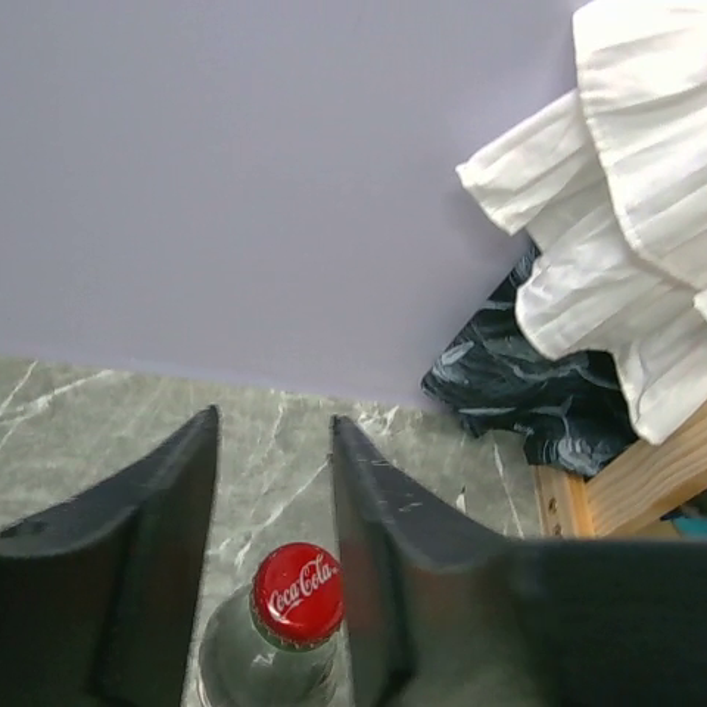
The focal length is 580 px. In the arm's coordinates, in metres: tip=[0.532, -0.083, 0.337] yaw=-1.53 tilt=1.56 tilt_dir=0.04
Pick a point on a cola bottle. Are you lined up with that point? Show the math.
Cola bottle: at (296, 594)
Spot straight below the gripper: (224, 670)
Offset right in the image ≈ 0.012 m
Offset up in the image ≈ -0.032 m (as if seen from straight overhead; perspective puts the point's pixel above the landing spot)
Image right, in the arm's axes = (cos(yaw), sin(yaw)) = (cos(-1.53), sin(-1.53)) = (0.041, -0.999)
Image up, in the arm's axes = (-sin(yaw), cos(yaw)) = (0.999, 0.041)
Move = offset right · image right + offset up · image up = 0.012 · (0.041, -0.999) + (-0.032) · (0.999, 0.041) = (-0.031, -0.013) m
New position = tip + move = (0.532, -0.083) + (-0.031, -0.013) = (0.501, -0.096) m
Length of the move = √((-0.031)² + (-0.013)²) = 0.034 m
Lined up (within 0.02 m)? 0.034 ≥ 0.02, so no
